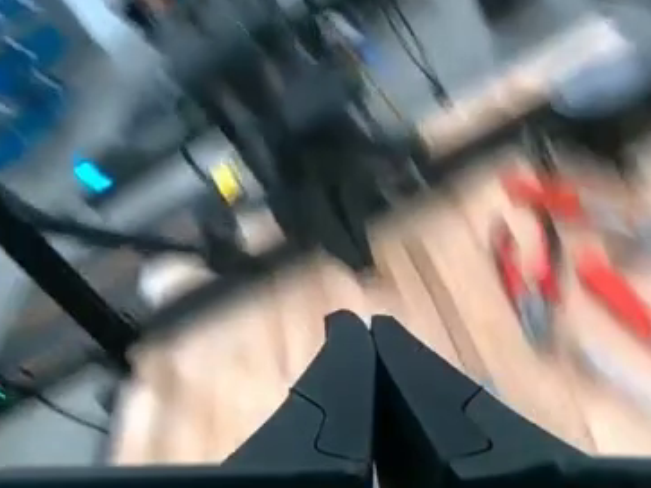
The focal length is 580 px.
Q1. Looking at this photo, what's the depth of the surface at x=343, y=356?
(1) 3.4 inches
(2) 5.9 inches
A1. 1

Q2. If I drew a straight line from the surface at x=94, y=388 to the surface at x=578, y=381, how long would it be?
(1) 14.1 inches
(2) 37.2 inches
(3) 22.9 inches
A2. 3

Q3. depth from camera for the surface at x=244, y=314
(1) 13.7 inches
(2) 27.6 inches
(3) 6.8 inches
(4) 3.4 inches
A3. 2

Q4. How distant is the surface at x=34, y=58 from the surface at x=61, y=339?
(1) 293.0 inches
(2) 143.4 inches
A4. 2

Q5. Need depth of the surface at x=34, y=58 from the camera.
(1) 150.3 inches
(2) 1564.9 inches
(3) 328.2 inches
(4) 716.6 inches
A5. 1

